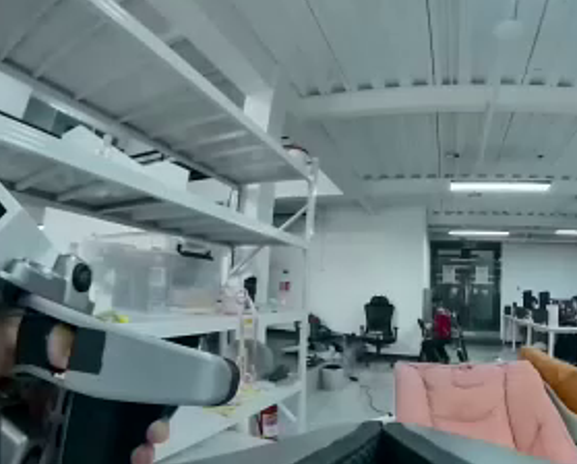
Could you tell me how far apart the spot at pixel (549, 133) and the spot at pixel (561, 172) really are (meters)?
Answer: Close to 1.19 m.
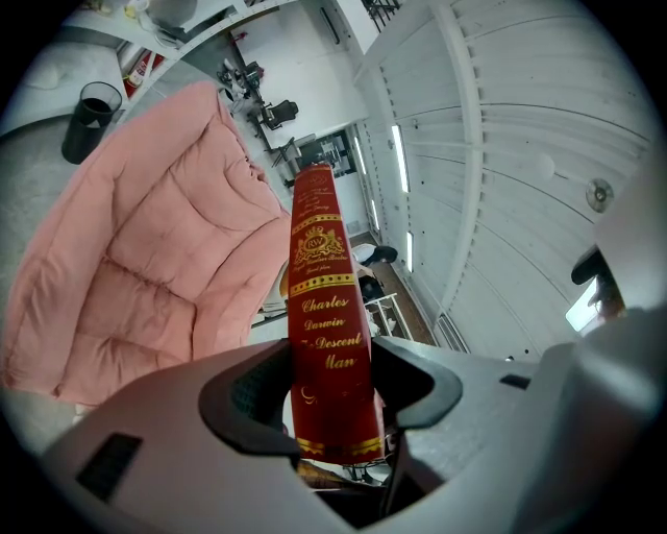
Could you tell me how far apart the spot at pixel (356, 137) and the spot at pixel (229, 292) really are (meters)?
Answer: Close to 5.56 m.
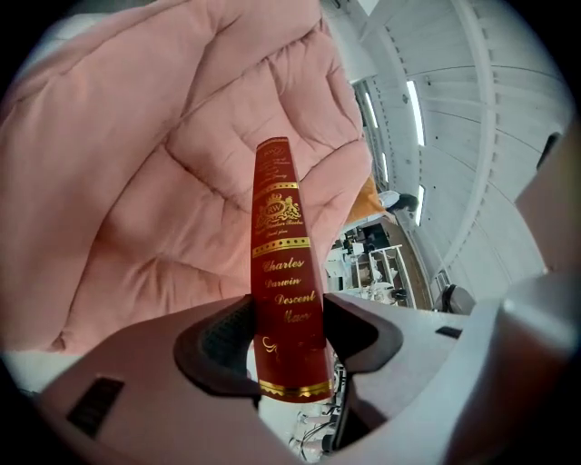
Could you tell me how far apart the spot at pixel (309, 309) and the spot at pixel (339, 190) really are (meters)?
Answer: Close to 0.44 m.
